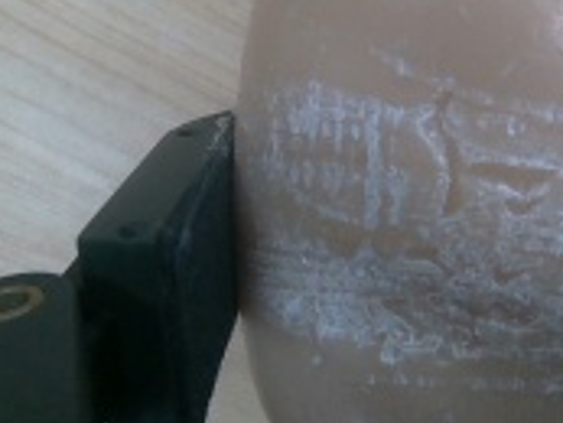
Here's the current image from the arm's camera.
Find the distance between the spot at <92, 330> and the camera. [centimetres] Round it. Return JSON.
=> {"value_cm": 7}
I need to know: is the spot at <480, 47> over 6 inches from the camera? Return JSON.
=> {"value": false}
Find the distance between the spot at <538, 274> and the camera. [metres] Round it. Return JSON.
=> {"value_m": 0.07}
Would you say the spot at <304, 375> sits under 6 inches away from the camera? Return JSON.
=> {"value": true}
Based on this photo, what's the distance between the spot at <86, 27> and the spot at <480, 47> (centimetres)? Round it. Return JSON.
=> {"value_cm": 11}
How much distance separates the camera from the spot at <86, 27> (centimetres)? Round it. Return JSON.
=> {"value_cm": 15}
